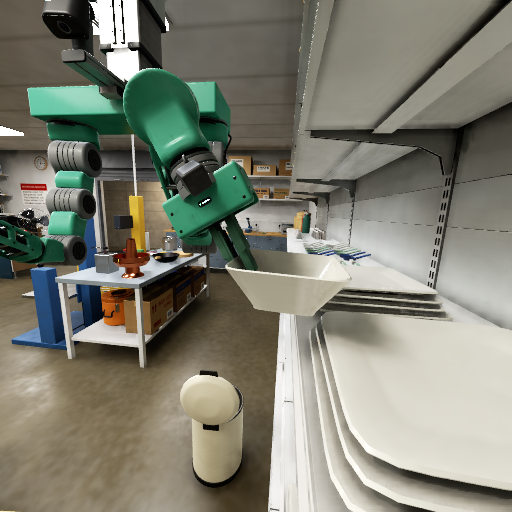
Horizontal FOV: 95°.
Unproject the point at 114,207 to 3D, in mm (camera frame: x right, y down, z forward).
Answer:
(-4545, -1558, 7444)

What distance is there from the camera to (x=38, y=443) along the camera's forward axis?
1.231 m

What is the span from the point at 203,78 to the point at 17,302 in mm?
3557

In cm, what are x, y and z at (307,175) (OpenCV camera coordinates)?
(30.4, -47.6, 136.9)

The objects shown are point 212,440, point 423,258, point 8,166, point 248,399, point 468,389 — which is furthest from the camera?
point 8,166

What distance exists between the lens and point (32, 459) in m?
1.153

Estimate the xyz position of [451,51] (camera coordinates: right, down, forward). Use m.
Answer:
(0.269, -0.281, 0.318)

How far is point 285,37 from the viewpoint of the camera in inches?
66.33

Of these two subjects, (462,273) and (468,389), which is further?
(462,273)

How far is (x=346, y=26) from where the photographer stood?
28.2 cm

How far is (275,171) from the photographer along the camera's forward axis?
14.531 feet

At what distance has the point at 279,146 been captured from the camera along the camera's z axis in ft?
14.524

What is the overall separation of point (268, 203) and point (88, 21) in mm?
4422

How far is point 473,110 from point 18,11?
2633 mm

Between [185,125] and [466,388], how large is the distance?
1.318ft

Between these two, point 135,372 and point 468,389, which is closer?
point 468,389

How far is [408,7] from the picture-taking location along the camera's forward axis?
254 millimetres

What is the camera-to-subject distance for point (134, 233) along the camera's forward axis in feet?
9.756

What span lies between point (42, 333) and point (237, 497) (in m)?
2.091

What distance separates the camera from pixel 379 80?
1.285 ft

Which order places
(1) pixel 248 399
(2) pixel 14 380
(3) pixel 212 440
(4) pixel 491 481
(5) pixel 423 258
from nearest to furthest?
1. (4) pixel 491 481
2. (5) pixel 423 258
3. (3) pixel 212 440
4. (1) pixel 248 399
5. (2) pixel 14 380

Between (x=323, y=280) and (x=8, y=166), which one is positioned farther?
(x=8, y=166)

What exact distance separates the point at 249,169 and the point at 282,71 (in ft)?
7.956
